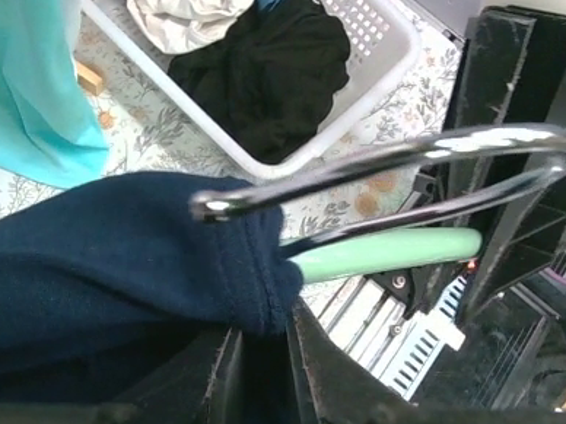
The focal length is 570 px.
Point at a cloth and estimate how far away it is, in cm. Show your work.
Position in the image: (267, 82)
Edges: (232, 27), (325, 116)
Apparent size = sqrt((325 - 232)^2 + (116 - 27)^2) = 129 px
Actual size: about 14.1 cm
Distance = focal length * actual size / apparent size = 570 * 14.1 / 129 = 62.3 cm
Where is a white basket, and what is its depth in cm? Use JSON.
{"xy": [384, 38], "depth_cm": 64.8}
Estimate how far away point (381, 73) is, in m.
0.649
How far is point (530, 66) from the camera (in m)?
0.233
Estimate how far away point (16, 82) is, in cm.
51.4
